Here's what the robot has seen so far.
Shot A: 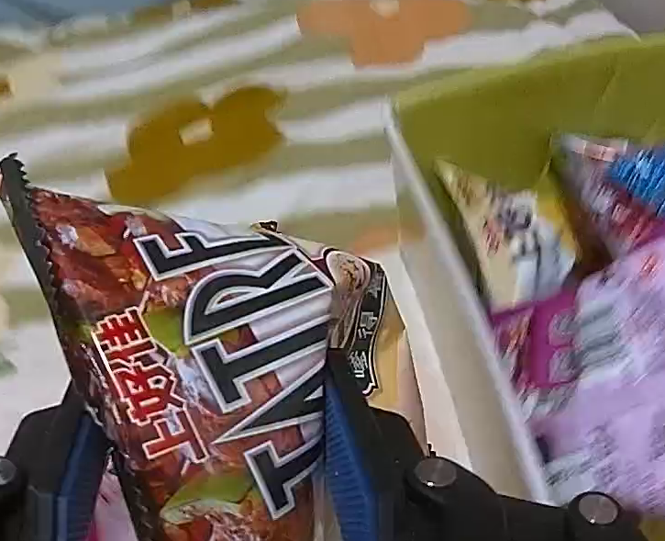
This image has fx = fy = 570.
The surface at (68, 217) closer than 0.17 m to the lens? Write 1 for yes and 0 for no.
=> 1
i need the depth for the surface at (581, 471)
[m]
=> Around 0.168 m.
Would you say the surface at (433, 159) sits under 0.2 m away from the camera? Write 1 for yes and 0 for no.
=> 0
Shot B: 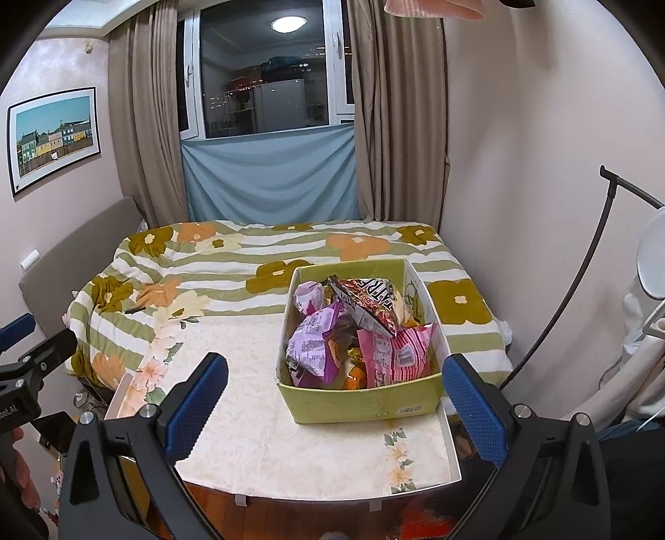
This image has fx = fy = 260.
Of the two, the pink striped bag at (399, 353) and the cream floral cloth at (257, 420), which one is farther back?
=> The cream floral cloth.
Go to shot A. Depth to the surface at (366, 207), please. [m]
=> Around 0.665 m.
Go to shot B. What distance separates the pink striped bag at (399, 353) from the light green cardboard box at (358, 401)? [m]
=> Around 0.086 m.
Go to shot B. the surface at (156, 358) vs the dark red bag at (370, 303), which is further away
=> The surface at (156, 358).
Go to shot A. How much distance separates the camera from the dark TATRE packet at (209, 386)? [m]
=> Around 0.101 m.
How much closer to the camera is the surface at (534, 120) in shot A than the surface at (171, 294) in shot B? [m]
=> 0.663 m.
